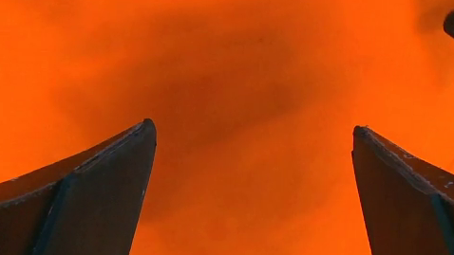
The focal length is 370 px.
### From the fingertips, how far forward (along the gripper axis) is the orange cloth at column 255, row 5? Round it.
0.09 meters

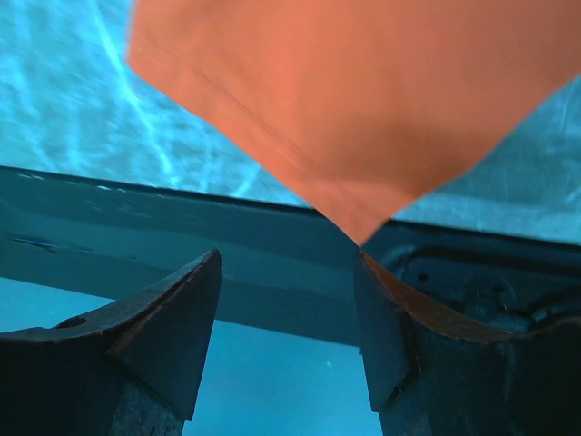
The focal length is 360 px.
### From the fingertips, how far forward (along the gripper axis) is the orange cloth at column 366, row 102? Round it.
0.06 meters

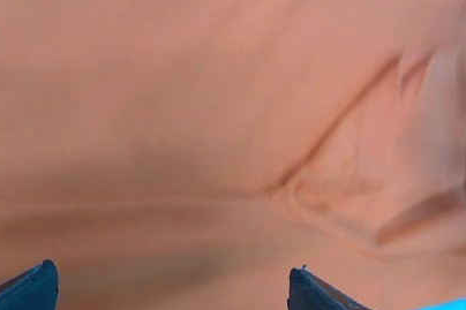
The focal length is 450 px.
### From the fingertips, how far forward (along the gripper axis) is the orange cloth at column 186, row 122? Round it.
0.09 meters

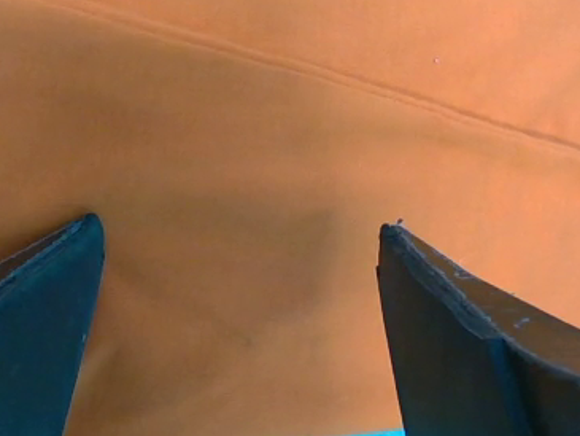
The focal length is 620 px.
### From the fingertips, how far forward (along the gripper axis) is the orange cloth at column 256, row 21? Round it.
0.05 meters

